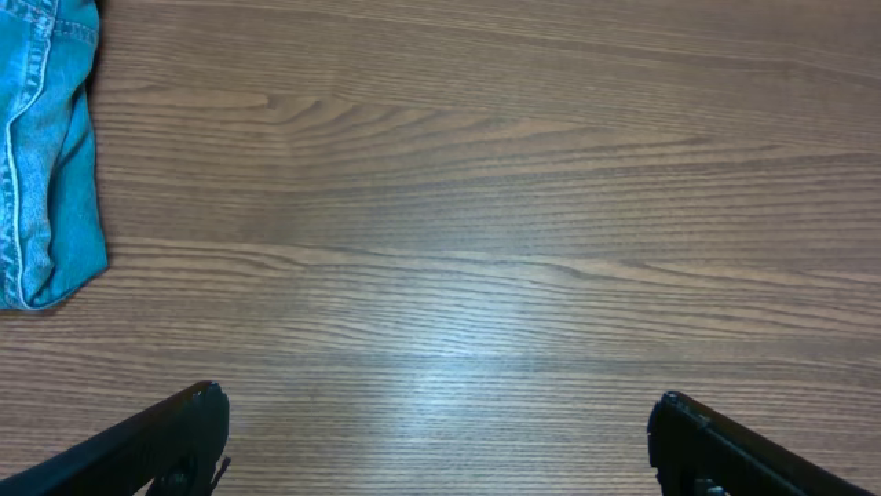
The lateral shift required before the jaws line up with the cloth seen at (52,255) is 22.4 centimeters left.
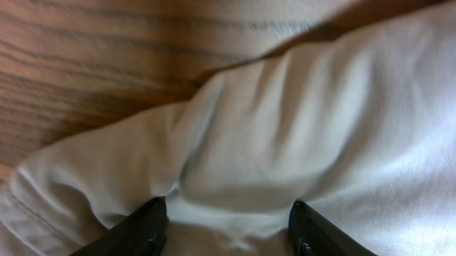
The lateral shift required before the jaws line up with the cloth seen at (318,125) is 3.3 centimeters right.
